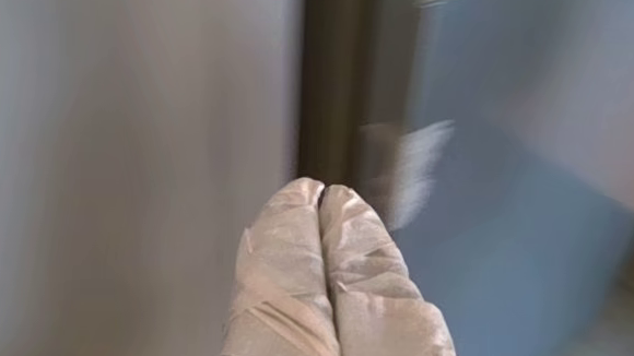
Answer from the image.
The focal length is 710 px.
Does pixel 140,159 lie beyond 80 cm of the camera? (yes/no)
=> No.
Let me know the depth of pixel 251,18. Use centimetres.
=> 47.6
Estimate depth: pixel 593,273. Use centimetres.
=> 106.7
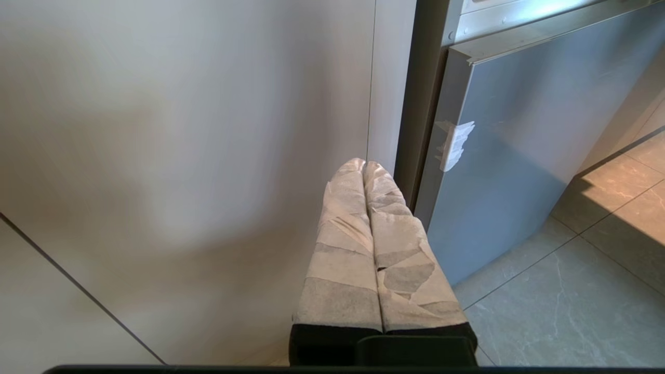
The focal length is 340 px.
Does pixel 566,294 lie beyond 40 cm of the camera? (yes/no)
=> Yes.
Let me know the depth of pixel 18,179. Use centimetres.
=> 33.8
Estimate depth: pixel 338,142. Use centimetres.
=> 53.3
